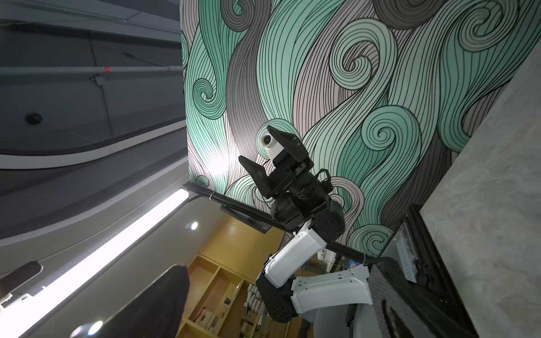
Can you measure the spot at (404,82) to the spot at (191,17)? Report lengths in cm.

Approx. 71.6 cm.

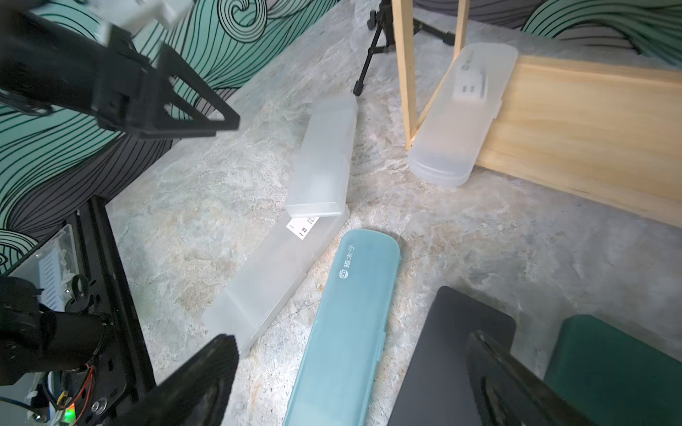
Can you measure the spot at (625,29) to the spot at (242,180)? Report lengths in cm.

Approx. 58.4 cm.

